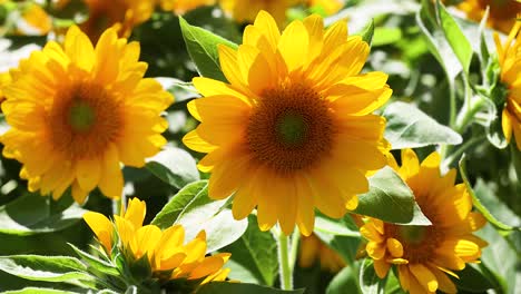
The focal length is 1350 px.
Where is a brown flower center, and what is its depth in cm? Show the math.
Pixel: (291, 128)
Edges: (262, 163), (318, 95)
Apparent size = √((318 − 262)² + (163 − 95)²) = 88 px
True size ≈ 6.1 cm
Distance from the camera = focal length × true size ÷ apparent size = 1350 × 6.1 ÷ 88 = 93.6 cm
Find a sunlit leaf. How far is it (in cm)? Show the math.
Pixel: (391, 201)
Edges: (370, 187), (430, 224)
Apparent size = √((430 − 370)² + (224 − 187)²) = 70 px
True size ≈ 4.7 cm
Distance from the camera = focal length × true size ÷ apparent size = 1350 × 4.7 ÷ 70 = 90.6 cm
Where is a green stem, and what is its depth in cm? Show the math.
Pixel: (284, 262)
Edges: (281, 229), (287, 288)
Apparent size = √((287 − 281)² + (288 − 229)²) = 59 px
True size ≈ 4.3 cm
Distance from the camera = focal length × true size ÷ apparent size = 1350 × 4.3 ÷ 59 = 98.4 cm
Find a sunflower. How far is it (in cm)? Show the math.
Pixel: (291, 123)
Edges: (264, 229), (317, 16)
Apparent size = √((317 − 264)² + (229 − 16)²) = 219 px
True size ≈ 14.7 cm
Distance from the camera = focal length × true size ÷ apparent size = 1350 × 14.7 ÷ 219 = 90.6 cm
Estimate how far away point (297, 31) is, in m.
0.863
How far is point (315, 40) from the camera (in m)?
0.875
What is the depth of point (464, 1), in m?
1.296
